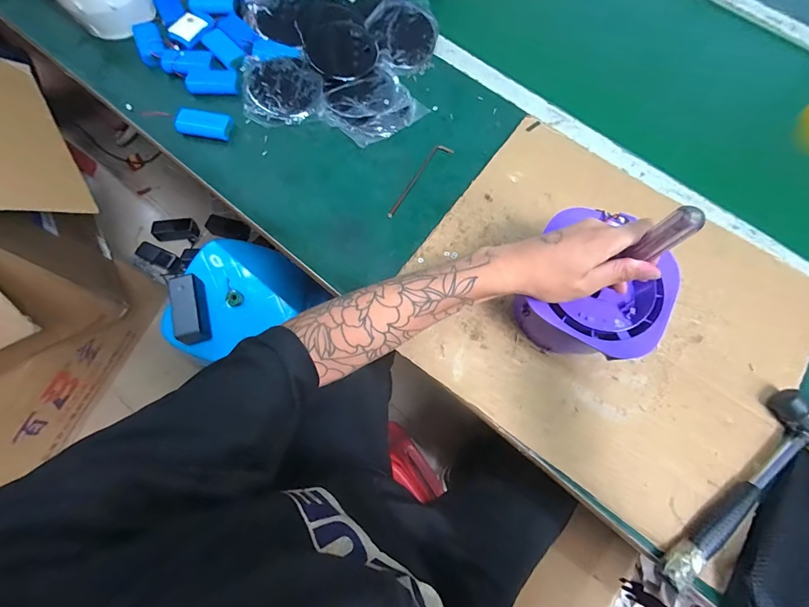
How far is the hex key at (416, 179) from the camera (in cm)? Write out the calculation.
Endpoints: (451, 149), (386, 216)
Actual size ≈ 12.8 cm
Size in the image = √((451 - 386)² + (216 - 149)²) = 93 px
Focal length ≈ 370 px
Depth = focal length · actual size / size in the image = 370 · 12.8 / 93 = 50.9 cm
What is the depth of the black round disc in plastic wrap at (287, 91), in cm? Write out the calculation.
Endpoints: (241, 89), (323, 89)
Actual size ≈ 12.0 cm
Size in the image = 323 - 241 = 82 px
Depth = focal length · actual size / size in the image = 370 · 12.0 / 82 = 54.1 cm
